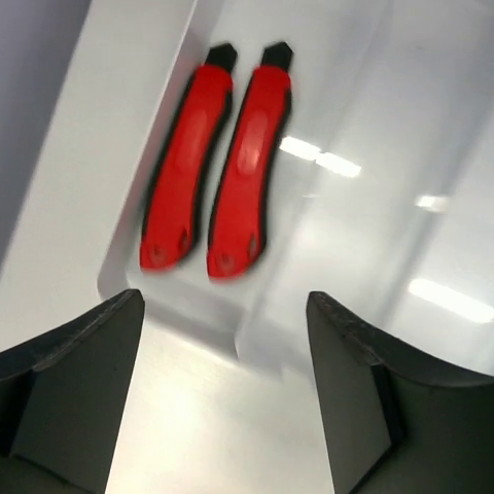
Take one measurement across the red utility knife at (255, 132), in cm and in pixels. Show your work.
Physical span ≈ 15.4 cm
Endpoints: (229, 277), (272, 45)
Apparent span = √((272 − 229)² + (277 − 45)²) = 236 px
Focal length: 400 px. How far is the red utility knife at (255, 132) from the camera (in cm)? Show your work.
Distance = focal length × physical span / apparent span = 400 × 15.4 / 236 = 26.1 cm
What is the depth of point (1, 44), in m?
0.266
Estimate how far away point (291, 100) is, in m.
0.261
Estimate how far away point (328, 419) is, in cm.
11.5
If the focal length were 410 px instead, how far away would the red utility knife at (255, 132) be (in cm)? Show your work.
Distance = focal length × physical span / apparent span = 410 × 15.4 / 236 = 26.8 cm
